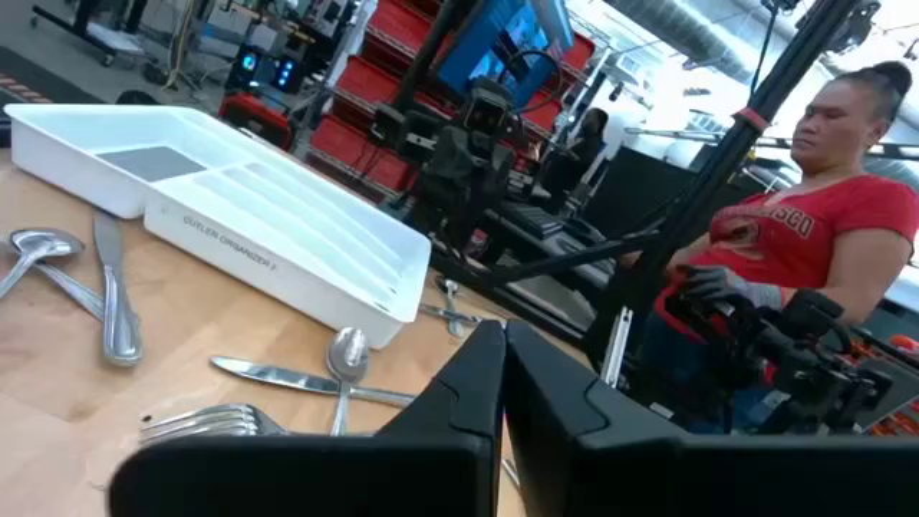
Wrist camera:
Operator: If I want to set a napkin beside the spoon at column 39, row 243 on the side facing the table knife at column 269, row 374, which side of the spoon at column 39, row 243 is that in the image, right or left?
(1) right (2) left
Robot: 1
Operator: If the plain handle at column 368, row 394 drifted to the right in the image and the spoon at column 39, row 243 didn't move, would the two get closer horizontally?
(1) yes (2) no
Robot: 2
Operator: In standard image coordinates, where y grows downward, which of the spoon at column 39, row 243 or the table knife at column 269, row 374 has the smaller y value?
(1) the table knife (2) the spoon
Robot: 2
